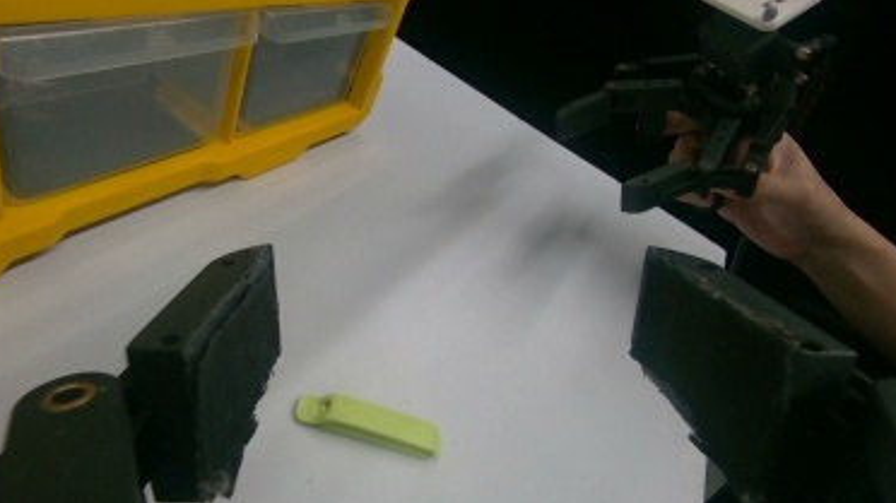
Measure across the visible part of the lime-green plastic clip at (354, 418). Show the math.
Actual size ≈ 6.5 cm
Edges: (297, 402), (436, 442)
Apparent size = √((436 - 297)² + (442 - 402)²) = 145 px
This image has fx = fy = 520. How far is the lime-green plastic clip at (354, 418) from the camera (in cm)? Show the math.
Distance = focal length · actual size / apparent size = 520 · 6.5 / 145 = 23.3 cm
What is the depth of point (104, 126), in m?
0.235
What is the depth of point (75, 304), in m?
0.229
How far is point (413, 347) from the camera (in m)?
0.286
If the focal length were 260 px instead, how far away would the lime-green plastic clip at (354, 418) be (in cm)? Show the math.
Distance = focal length · actual size / apparent size = 260 · 6.5 / 145 = 11.7 cm
